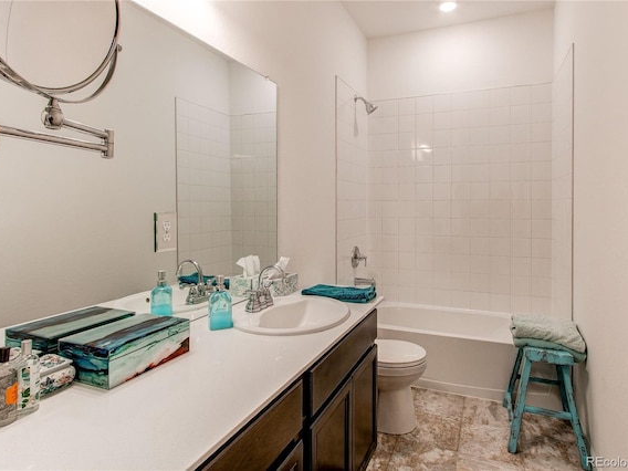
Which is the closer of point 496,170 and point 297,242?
point 297,242

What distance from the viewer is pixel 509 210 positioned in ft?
11.0

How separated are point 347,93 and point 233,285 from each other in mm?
1965

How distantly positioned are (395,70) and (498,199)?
142cm

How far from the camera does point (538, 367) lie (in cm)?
266

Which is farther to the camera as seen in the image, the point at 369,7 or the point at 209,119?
the point at 369,7

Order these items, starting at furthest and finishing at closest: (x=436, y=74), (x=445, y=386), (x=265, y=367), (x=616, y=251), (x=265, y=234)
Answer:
(x=436, y=74) > (x=445, y=386) > (x=265, y=234) > (x=616, y=251) > (x=265, y=367)

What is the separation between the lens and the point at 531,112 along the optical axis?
326cm

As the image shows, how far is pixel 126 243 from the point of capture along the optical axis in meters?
1.34

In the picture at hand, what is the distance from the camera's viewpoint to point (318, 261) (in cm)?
269

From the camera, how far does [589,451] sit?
6.80 ft

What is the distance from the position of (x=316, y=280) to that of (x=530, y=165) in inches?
78.1

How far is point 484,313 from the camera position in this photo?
11.1 ft

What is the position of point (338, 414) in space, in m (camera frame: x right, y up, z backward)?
(0.09, -0.66, -1.53)

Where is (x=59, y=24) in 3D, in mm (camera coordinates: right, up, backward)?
(-654, 540, -1038)

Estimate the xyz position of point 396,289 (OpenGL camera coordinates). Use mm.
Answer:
(742, -485, -3736)

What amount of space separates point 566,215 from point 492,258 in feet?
2.64

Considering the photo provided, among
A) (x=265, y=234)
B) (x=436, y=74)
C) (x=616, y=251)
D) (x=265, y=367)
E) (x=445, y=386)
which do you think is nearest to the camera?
(x=265, y=367)

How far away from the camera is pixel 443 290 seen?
3586 mm

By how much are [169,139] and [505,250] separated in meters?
2.85

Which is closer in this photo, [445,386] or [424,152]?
[445,386]

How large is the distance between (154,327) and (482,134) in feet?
10.2

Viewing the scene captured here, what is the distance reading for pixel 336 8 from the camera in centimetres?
294
